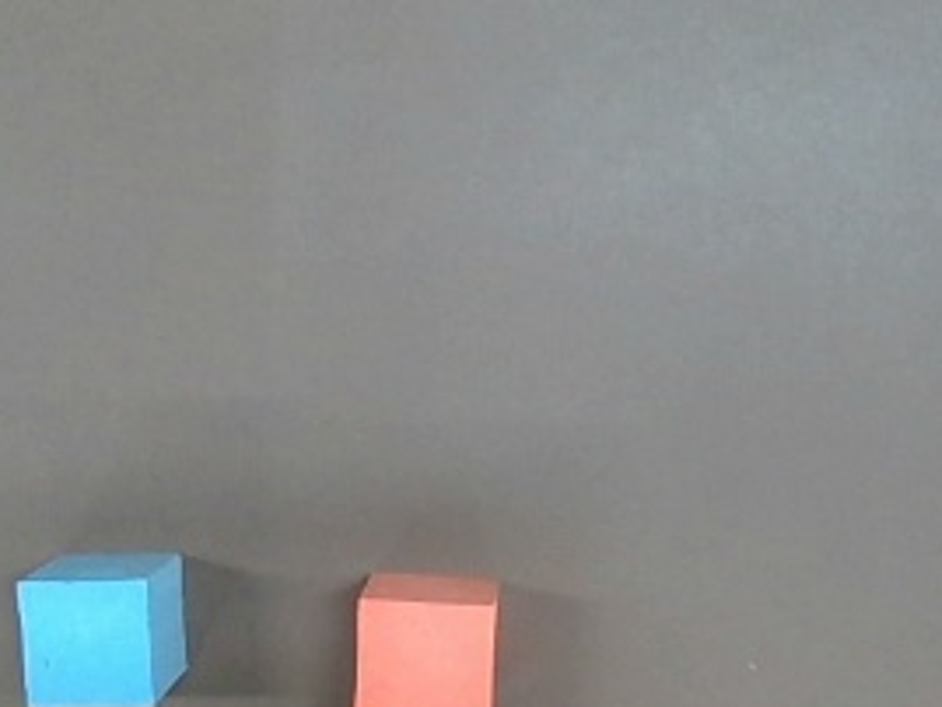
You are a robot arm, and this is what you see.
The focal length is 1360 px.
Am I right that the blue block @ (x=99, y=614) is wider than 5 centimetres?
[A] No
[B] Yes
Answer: [B] Yes
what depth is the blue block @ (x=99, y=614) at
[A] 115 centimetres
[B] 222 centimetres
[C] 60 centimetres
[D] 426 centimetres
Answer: [C] 60 centimetres
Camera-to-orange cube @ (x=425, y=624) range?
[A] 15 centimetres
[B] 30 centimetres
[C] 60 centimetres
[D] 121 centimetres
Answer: [C] 60 centimetres
